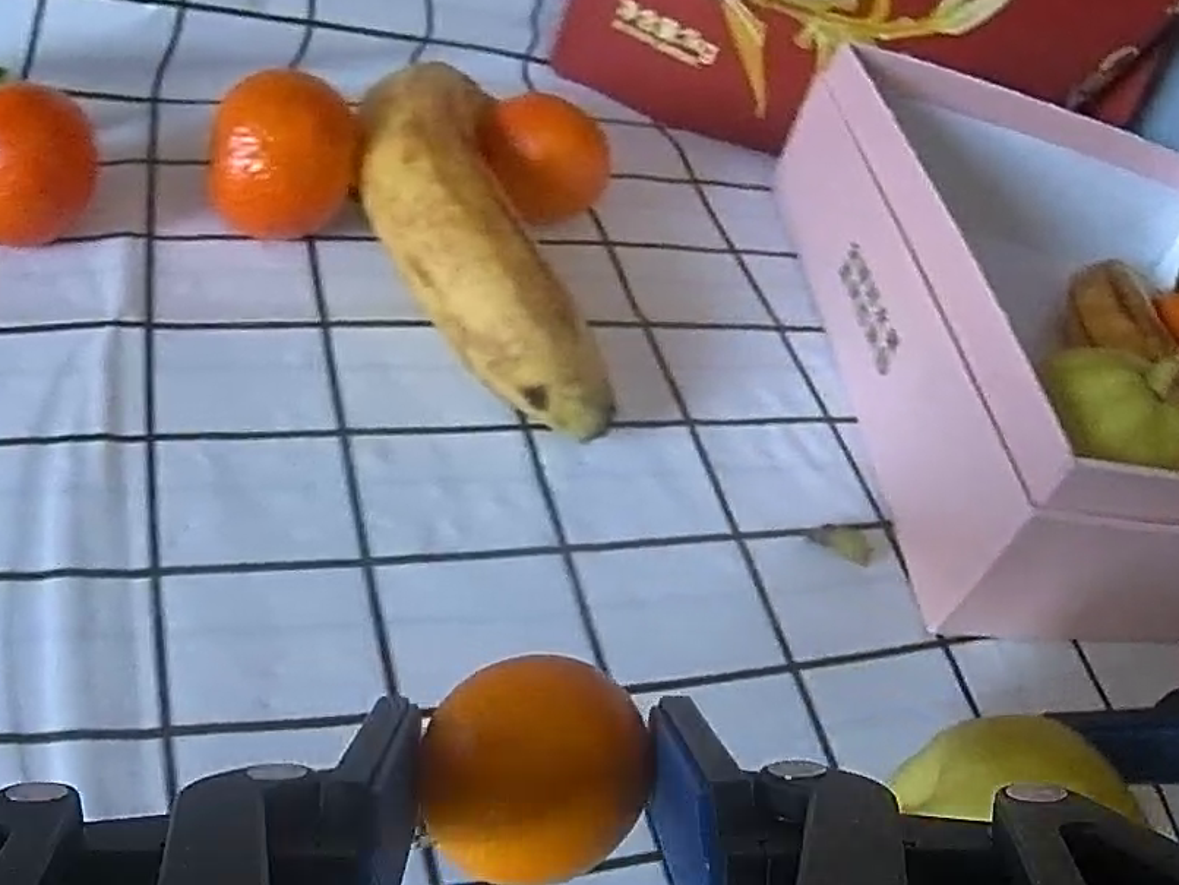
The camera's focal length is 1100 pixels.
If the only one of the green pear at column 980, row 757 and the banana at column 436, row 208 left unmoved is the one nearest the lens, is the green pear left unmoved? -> yes
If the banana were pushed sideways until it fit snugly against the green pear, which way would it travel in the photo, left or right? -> right
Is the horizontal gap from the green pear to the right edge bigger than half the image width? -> no
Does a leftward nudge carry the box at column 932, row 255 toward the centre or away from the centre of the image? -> toward the centre
